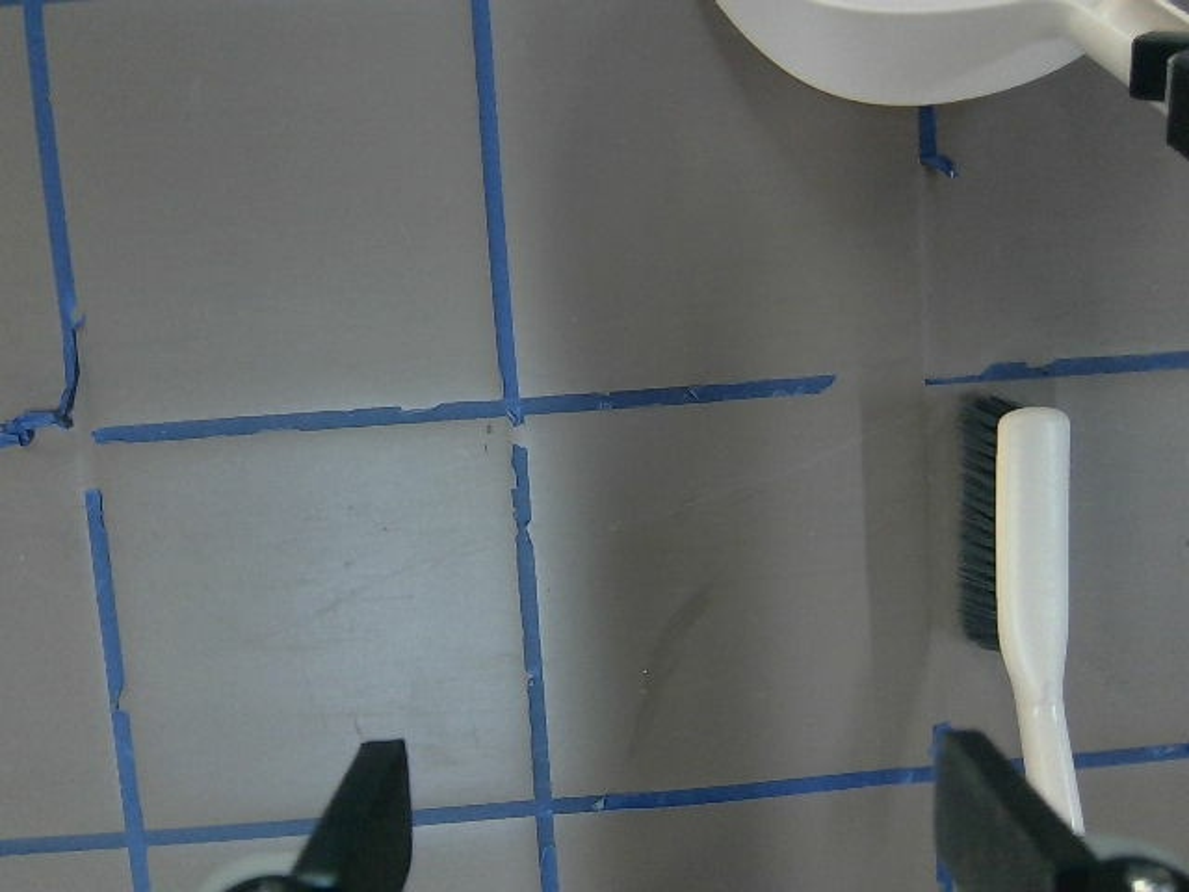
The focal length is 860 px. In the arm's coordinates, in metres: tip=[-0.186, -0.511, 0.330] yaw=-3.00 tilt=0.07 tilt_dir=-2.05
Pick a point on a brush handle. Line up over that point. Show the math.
Brush handle: pixel (1033, 435)
Where the gripper would land: (601, 518)
Error right in the image ≈ 0.227 m
Error up in the image ≈ 0.044 m
Image right, in the arm's axes = (cos(yaw), sin(yaw)) = (cos(-3.00), sin(-3.00)) = (-0.990, -0.141)
Image up, in the arm's axes = (-sin(yaw), cos(yaw)) = (0.141, -0.990)
Move = error right × image right + error up × image up = 0.227 × (-0.990, -0.141) + 0.044 × (0.141, -0.990) = (-0.219, -0.076) m
Target = tip + move = (-0.186, -0.511) + (-0.219, -0.076) = (-0.405, -0.587) m
Length of the move = √((-0.219)² + (-0.076)²) = 0.232 m
Lined up to begin with (within 0.02 m)? 0.232 ≥ 0.02, so no
